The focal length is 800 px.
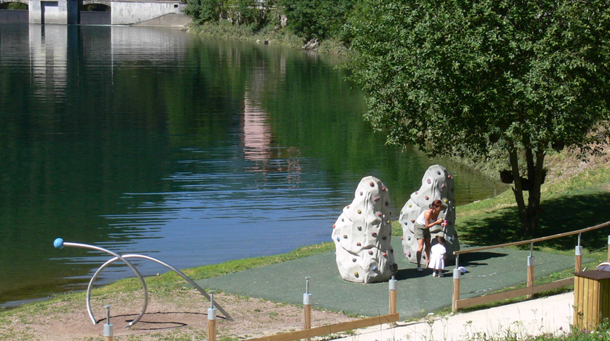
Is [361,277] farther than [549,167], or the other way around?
[549,167]

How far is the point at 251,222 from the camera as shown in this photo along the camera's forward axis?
25706 millimetres

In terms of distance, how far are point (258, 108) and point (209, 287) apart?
1323 inches

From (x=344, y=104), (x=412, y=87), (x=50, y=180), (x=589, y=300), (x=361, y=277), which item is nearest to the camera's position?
(x=589, y=300)

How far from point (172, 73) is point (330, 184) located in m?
40.1

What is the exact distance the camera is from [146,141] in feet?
127

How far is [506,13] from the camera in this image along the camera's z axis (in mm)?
19140

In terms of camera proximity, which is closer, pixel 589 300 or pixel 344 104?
pixel 589 300

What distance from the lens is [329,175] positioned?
32.8 metres

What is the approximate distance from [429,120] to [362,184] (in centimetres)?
421

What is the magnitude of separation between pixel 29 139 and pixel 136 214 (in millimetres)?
14204

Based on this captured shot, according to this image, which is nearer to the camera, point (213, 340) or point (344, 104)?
point (213, 340)

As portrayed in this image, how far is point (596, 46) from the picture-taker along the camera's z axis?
18316mm

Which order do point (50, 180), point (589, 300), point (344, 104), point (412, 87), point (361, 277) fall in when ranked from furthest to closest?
point (344, 104), point (50, 180), point (412, 87), point (361, 277), point (589, 300)

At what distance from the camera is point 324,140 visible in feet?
132

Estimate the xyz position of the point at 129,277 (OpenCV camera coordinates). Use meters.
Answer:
(-4.37, 2.65, 20.20)

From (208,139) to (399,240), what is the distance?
20003mm

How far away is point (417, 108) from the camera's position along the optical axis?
19988mm

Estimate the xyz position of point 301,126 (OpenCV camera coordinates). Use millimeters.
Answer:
(-207, -2441, 44202)

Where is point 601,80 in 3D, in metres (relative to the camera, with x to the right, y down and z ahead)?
(7.04, -2.13, 18.63)

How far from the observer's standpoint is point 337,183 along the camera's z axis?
103 ft

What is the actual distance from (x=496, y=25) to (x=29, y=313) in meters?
12.0

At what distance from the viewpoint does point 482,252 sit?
19053mm
